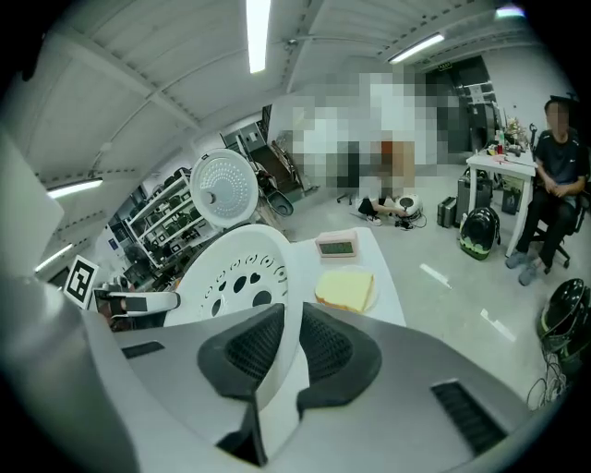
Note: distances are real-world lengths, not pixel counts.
The point at column 232, row 268 and the point at column 191, row 234 are 350.2 cm apart.
The point at column 319, row 325 and the point at column 369, row 320 are 3.3 cm apart.
The point at column 391, row 233 and the point at column 198, row 208 are 181.1 cm apart.
The distance from the camera to the point at column 191, row 234 is 282.7 cm.
Out of the point at column 391, row 233 and the point at column 369, row 320, closest to the camera is the point at column 369, row 320.
